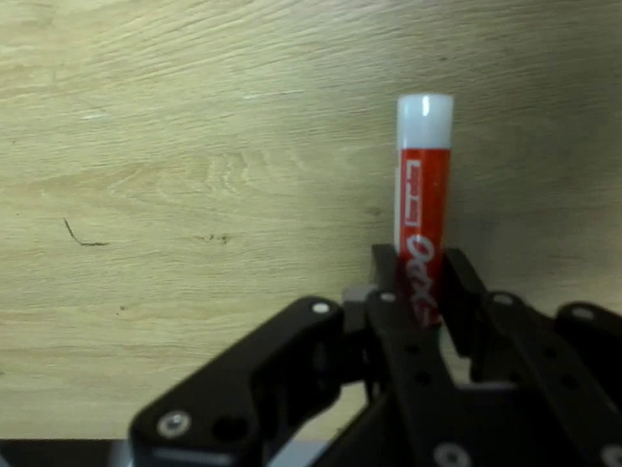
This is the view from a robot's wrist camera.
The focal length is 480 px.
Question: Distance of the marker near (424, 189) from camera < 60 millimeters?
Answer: nope

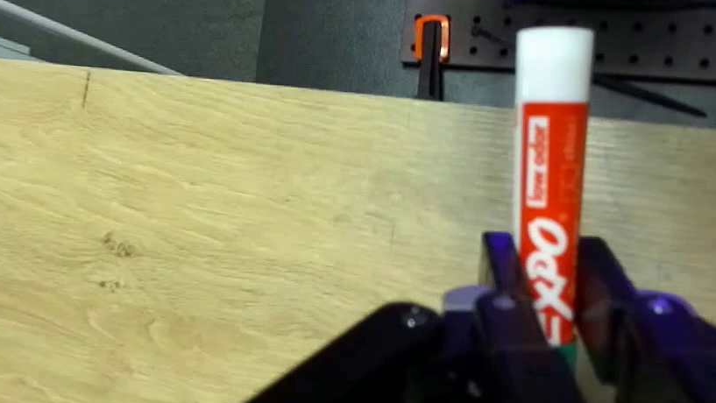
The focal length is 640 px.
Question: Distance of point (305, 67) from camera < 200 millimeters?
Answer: nope

